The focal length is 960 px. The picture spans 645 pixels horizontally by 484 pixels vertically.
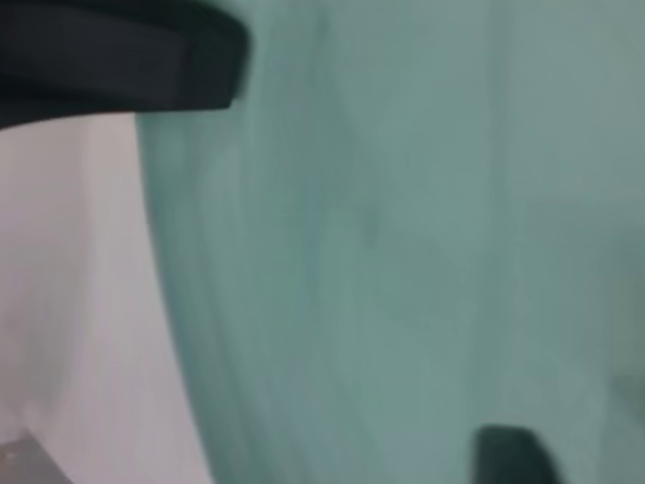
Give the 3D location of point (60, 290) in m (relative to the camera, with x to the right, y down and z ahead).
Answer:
(-0.124, 0.023, 0.448)

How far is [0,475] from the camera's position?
124.3 centimetres

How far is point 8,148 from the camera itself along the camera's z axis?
478mm

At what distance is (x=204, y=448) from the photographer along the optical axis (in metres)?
0.365

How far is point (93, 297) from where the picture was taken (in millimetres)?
426

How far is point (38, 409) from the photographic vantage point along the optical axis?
1.555 ft

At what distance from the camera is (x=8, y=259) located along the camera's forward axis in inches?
19.21

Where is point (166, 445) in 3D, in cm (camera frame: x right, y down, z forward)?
(-6.4, 8.4, 39.1)

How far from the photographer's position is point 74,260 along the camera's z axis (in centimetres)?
43.6

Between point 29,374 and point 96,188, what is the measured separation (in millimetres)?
120

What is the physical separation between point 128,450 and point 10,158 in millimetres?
165

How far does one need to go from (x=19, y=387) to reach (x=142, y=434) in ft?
0.379

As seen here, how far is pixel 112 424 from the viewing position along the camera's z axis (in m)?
0.421

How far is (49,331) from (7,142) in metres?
0.099

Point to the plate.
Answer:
(437, 186)
